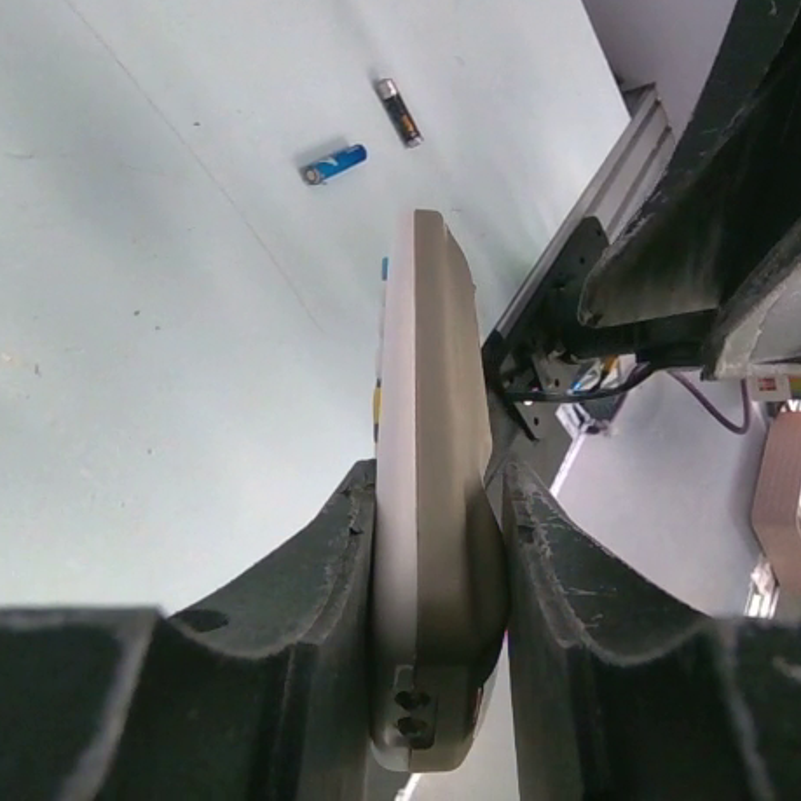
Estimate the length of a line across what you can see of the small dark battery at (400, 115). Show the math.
Physical span ~ 4.4 cm
Endpoints: (382, 78), (415, 145)
Span in pixels = sqrt((415 - 382)**2 + (145 - 78)**2) = 75 px
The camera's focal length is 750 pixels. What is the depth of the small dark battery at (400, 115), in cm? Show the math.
Depth = focal length * physical span / span in pixels = 750 * 4.4 / 75 = 44.0 cm
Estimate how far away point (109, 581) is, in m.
0.313
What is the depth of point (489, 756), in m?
0.476
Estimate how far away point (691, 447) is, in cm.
75.8
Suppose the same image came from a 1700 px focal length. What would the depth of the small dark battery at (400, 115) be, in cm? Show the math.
Depth = focal length * physical span / span in pixels = 1700 * 4.4 / 75 = 99.7 cm
